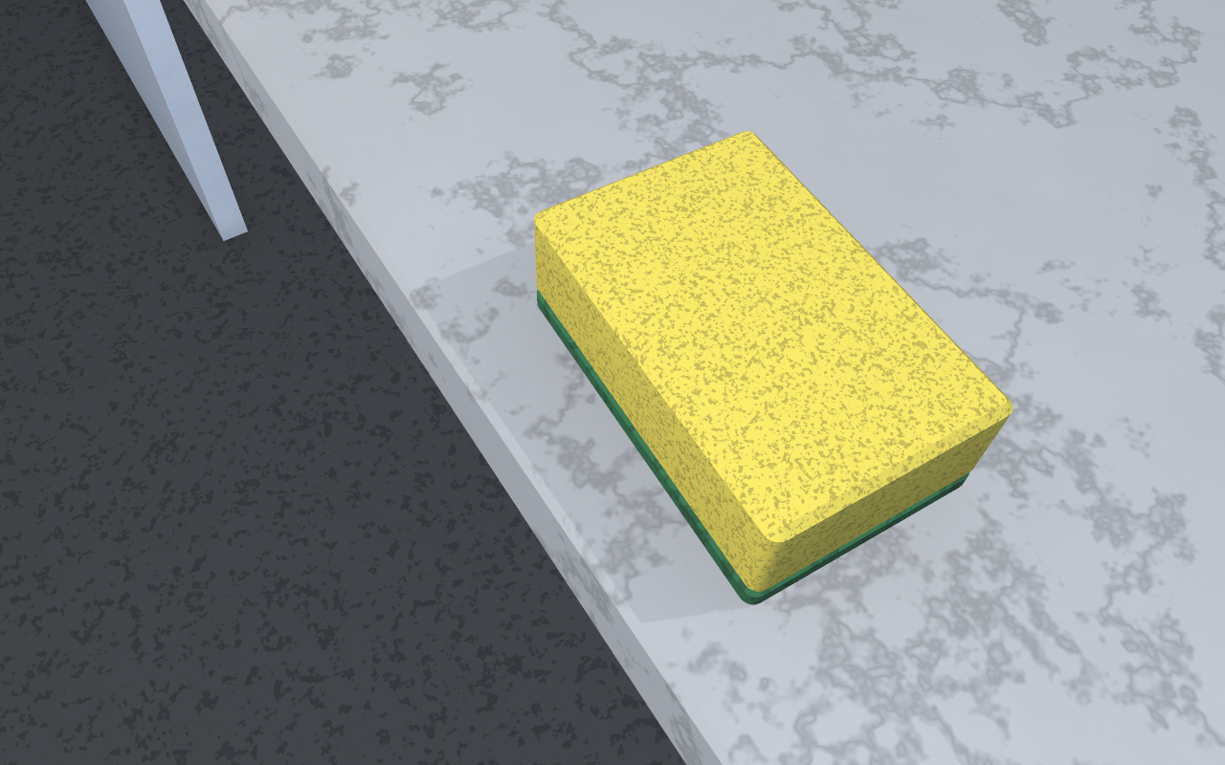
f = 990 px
depth of the sponge near (760, 360) = 0.201 m.
camera range to the surface at (859, 225) = 0.269 m.
the surface at (871, 746) depth from viewpoint = 0.191 m.
the surface at (115, 82) depth from viewpoint = 1.485 m.
